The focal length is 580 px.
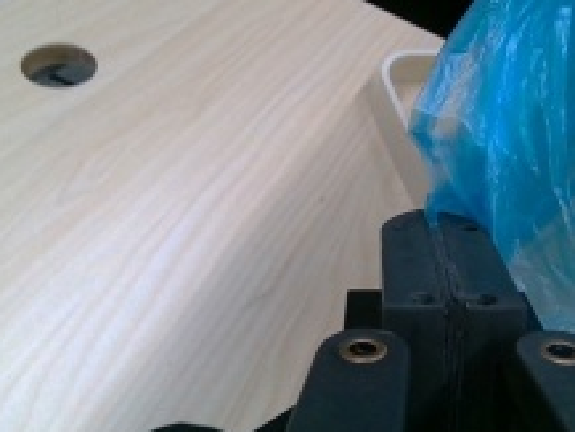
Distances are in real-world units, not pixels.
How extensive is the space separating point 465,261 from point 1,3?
49.1 centimetres

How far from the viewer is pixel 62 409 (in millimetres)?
299

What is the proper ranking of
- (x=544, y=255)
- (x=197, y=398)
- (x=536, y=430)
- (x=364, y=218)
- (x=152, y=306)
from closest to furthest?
1. (x=536, y=430)
2. (x=544, y=255)
3. (x=197, y=398)
4. (x=152, y=306)
5. (x=364, y=218)

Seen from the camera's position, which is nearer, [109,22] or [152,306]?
[152,306]

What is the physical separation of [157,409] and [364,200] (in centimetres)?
19.2

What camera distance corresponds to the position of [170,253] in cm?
36.2

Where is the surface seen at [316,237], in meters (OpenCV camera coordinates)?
(0.021, 0.014, 0.381)

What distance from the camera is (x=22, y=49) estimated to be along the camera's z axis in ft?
1.503

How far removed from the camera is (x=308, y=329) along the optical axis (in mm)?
339

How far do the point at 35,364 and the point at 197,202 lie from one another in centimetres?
13.2

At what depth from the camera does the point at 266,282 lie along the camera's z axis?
35.5cm

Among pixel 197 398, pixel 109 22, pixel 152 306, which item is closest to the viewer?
pixel 197 398

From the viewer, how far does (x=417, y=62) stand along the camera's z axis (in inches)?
18.73

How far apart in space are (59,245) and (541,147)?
29.6cm

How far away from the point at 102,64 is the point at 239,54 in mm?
105

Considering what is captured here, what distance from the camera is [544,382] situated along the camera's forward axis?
6.3cm

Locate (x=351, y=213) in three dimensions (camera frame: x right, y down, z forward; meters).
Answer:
(0.045, -0.002, 0.397)

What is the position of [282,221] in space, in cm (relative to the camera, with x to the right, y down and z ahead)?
(-0.2, 0.4, 38.7)

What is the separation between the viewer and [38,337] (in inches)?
12.61

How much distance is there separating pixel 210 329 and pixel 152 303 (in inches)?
1.43

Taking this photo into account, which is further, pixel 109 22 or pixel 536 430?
pixel 109 22

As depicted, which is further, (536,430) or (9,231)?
(9,231)

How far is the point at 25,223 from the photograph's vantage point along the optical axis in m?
0.363
